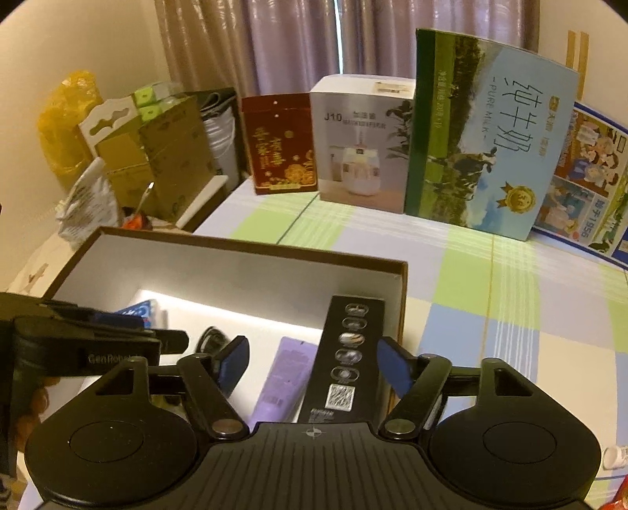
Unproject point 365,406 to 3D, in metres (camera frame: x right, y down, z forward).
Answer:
(0.031, 0.079, 0.159)

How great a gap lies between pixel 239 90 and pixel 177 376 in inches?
58.52

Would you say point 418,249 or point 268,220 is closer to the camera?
point 418,249

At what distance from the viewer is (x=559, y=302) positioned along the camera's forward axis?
0.936 feet

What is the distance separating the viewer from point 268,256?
23.5cm

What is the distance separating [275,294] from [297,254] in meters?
0.06

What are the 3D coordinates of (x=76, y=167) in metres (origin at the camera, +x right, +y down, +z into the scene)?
(-1.042, -0.463, 0.927)

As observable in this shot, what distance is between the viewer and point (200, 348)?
0.920 feet

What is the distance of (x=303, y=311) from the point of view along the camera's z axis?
11.12 inches

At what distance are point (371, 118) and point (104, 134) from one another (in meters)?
1.19

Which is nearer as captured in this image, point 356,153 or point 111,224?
point 356,153

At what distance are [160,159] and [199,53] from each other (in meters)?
0.85

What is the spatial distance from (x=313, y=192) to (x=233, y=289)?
0.829 ft

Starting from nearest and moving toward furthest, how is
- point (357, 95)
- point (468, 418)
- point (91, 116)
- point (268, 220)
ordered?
point (468, 418), point (357, 95), point (268, 220), point (91, 116)

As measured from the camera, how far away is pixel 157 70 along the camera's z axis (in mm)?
1245

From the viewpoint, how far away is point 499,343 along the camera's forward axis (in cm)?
26.8

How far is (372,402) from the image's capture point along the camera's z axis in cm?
16.1

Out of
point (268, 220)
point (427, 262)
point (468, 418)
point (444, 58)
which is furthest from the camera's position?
point (268, 220)

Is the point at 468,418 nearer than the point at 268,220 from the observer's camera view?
Yes

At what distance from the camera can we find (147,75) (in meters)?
1.20

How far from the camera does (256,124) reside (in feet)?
1.27

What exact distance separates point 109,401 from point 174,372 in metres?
0.03

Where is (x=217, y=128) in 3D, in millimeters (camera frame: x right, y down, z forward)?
(-429, -648, 1169)
